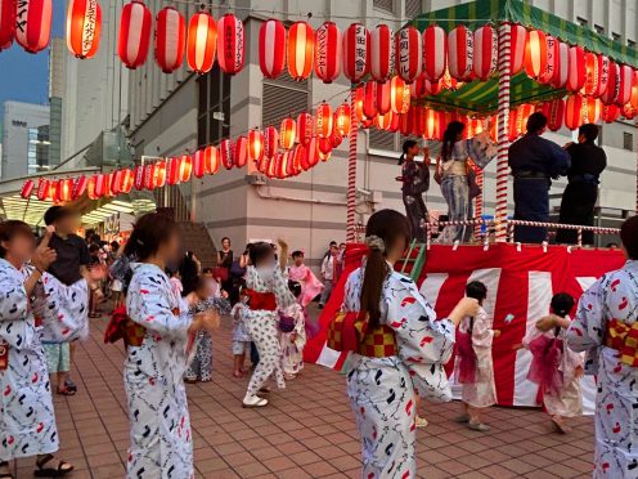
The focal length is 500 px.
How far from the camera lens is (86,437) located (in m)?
4.88

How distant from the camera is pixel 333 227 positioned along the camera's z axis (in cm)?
1715

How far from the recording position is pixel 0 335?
368 cm

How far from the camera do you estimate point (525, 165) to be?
7.36m

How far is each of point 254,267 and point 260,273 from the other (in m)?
0.13

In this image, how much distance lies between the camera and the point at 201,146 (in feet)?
64.5

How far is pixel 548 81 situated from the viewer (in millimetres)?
7771

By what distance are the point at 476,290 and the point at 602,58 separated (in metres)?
5.65

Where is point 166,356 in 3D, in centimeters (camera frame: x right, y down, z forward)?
(-92, 70, 302)

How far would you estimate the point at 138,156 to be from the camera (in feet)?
91.7

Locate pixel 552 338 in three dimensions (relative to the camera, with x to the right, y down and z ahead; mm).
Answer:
(2547, 1074, 5393)

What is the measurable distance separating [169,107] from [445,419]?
21.3m

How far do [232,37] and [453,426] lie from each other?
5932 mm

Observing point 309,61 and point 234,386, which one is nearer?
point 234,386

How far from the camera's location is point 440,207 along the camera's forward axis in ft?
64.1

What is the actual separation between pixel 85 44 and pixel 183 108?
50.6ft

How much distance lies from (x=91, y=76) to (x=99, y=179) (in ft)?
118

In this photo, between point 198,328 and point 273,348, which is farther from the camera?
point 273,348

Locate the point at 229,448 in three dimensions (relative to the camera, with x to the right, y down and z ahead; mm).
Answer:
(-831, 1944, 4636)

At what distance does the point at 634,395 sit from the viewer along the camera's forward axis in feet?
8.97

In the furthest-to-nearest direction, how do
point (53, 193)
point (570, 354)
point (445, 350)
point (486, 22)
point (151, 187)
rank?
point (53, 193) > point (151, 187) > point (486, 22) > point (570, 354) > point (445, 350)

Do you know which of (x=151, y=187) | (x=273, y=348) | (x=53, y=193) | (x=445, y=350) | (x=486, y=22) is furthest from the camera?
(x=53, y=193)
